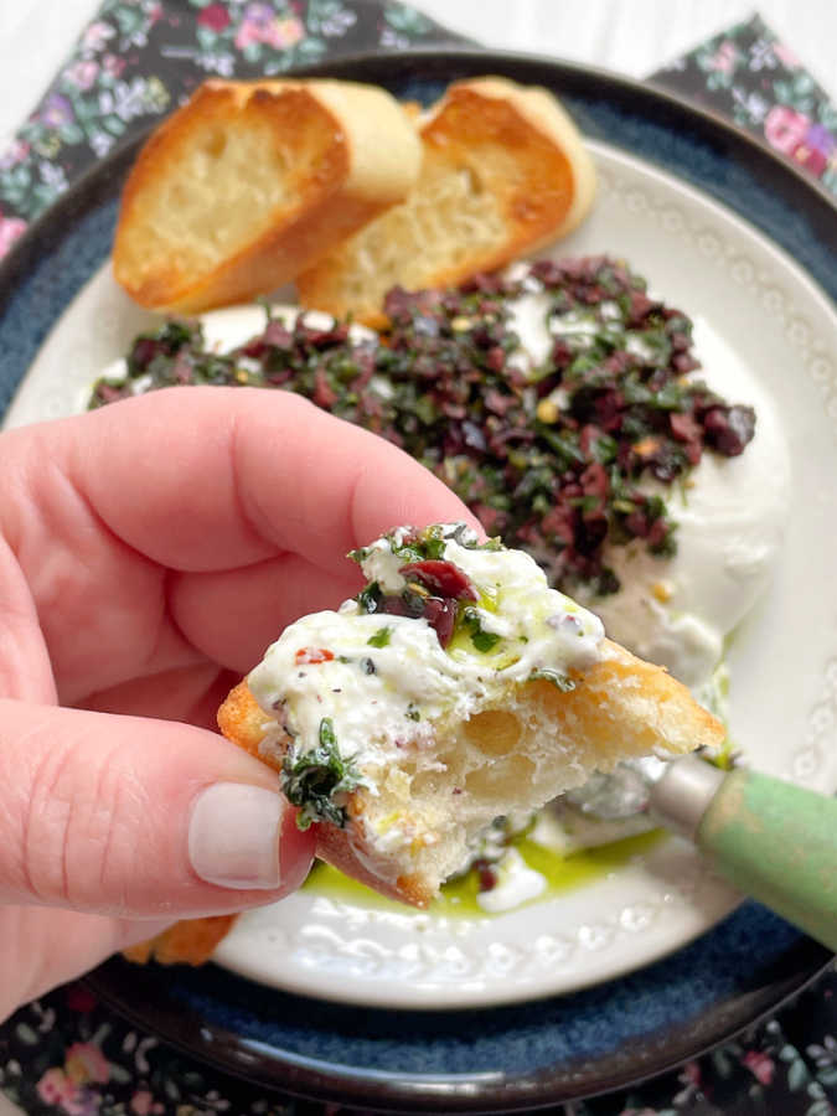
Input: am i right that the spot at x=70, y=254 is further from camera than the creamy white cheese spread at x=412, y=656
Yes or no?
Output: Yes
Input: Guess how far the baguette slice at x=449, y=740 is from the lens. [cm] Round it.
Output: 20 cm
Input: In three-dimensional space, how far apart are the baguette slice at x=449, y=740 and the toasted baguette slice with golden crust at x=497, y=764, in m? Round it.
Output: 0.01 m
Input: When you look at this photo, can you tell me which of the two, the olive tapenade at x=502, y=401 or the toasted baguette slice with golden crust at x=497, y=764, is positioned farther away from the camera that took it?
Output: The olive tapenade
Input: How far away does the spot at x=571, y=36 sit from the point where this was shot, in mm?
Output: 423 mm
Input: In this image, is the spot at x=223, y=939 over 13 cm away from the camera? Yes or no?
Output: Yes
